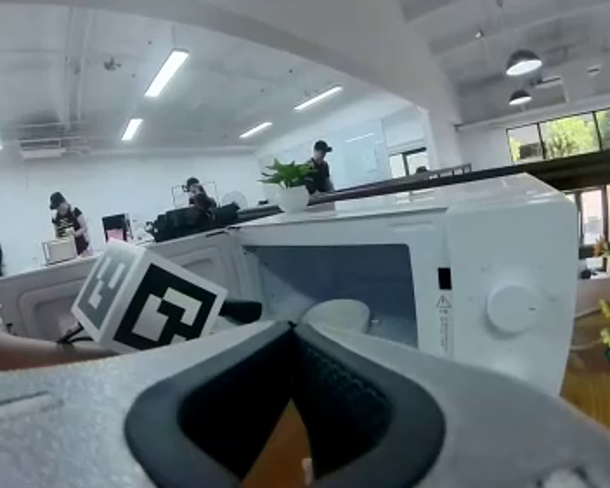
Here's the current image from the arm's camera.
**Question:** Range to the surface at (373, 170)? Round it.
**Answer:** 16 feet

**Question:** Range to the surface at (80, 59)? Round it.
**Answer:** 8 feet

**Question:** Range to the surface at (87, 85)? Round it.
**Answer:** 10 feet

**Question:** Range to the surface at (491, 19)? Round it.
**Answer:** 9 feet

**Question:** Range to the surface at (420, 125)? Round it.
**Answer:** 15 feet

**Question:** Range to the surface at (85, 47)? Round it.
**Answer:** 7 feet

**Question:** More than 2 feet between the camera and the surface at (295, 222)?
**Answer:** nope

